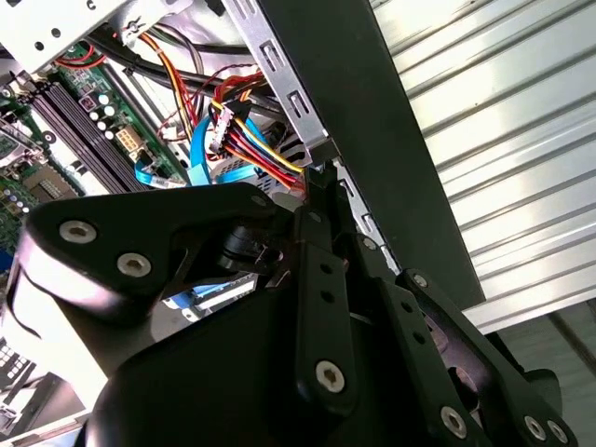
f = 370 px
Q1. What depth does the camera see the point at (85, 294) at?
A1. 6.7 cm

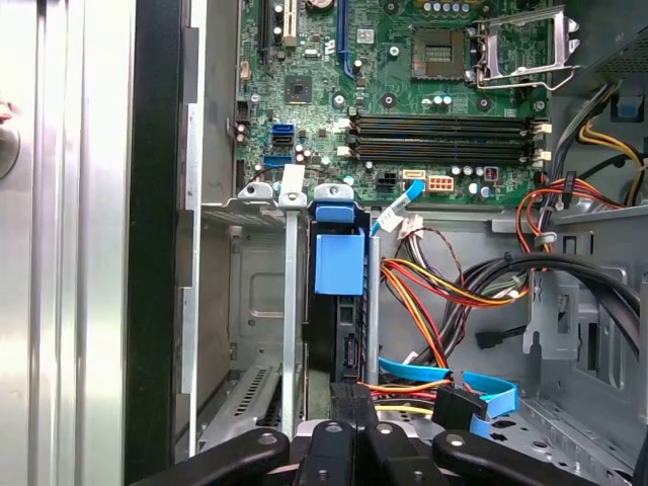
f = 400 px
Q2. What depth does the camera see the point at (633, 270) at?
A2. 22.2 cm

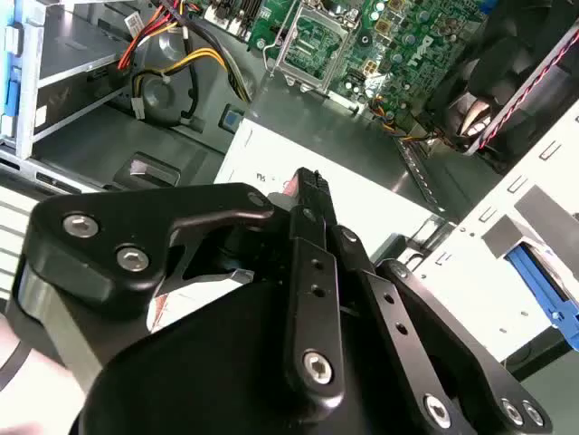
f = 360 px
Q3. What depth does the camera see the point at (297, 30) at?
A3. 29.3 cm

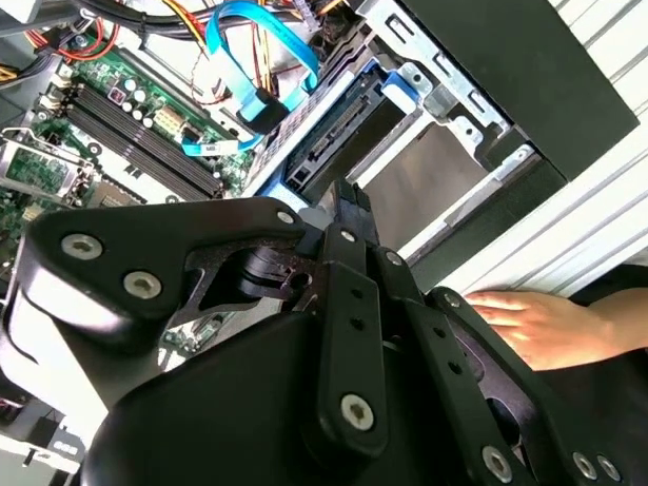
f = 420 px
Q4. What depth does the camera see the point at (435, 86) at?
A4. 18.8 cm

